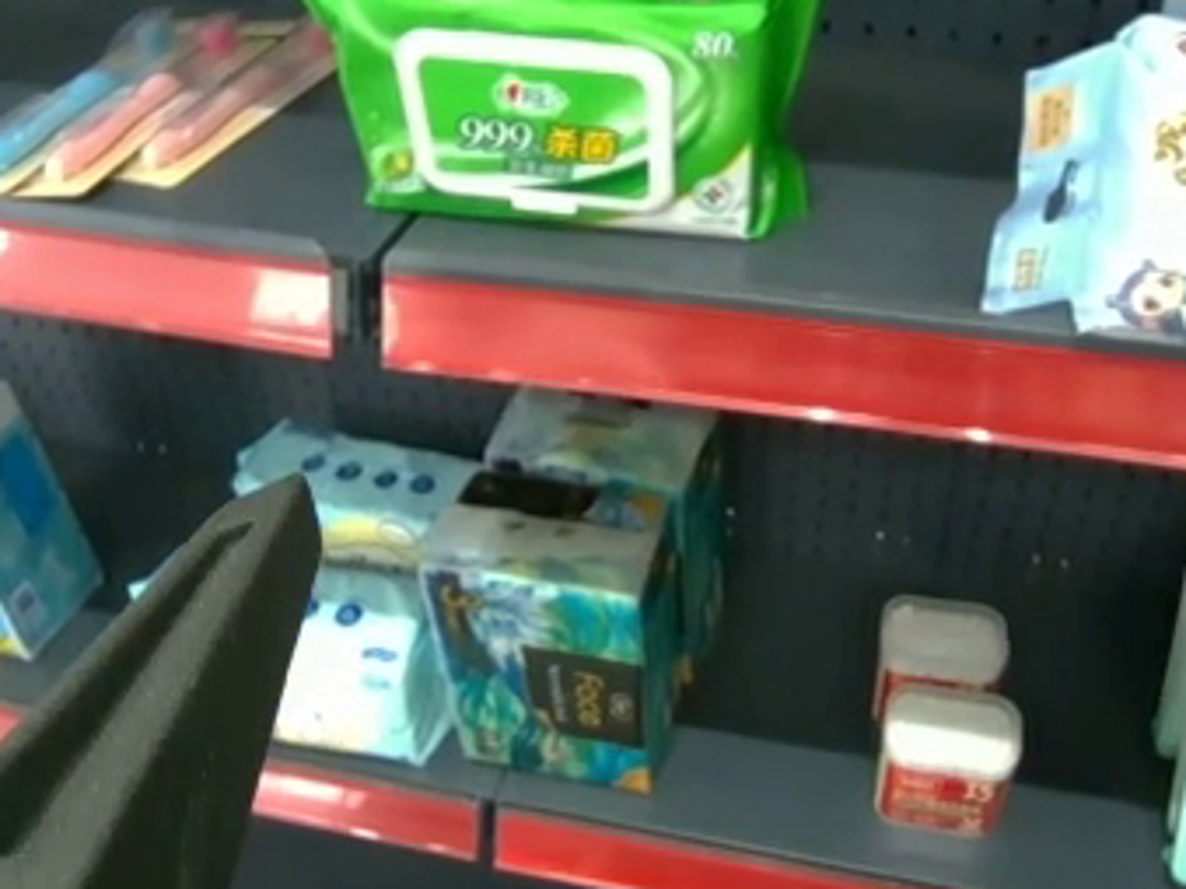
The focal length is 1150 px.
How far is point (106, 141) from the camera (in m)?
0.541
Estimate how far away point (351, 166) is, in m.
0.546
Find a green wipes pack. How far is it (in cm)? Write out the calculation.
Location: (565, 75)
Endpoints: (341, 70), (788, 100)
Apparent size = √((788 - 341)² + (100 - 70)²) = 448 px
Real size ≈ 18.5 cm
Distance = focal length · real size / apparent size = 1150 · 18.5 / 448 = 47.5 cm
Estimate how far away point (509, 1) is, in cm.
44.0
